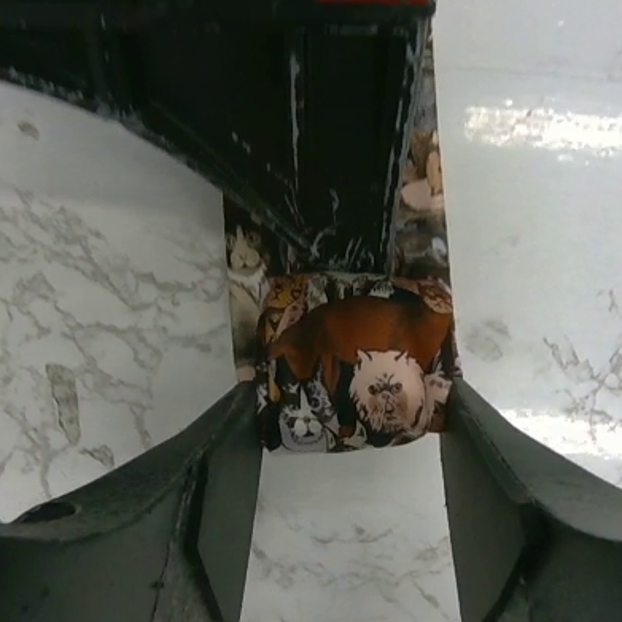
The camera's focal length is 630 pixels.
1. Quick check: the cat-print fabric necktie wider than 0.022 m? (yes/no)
Yes
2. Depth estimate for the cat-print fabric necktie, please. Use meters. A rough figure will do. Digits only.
0.14
